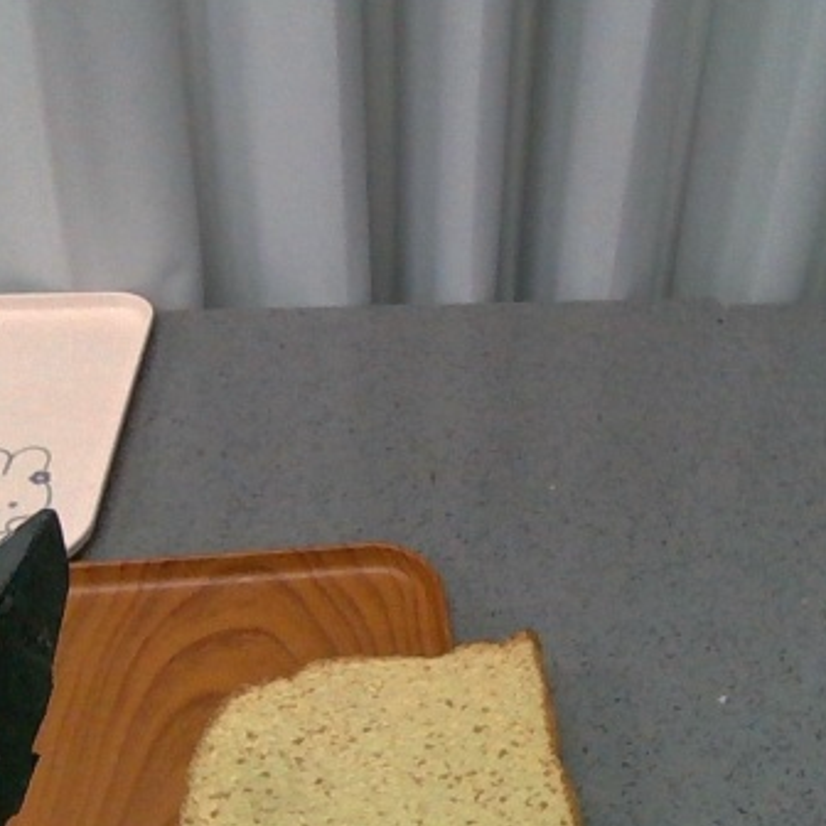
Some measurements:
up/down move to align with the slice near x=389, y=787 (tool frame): down by 0.260 metres
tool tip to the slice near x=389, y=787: 0.299 metres
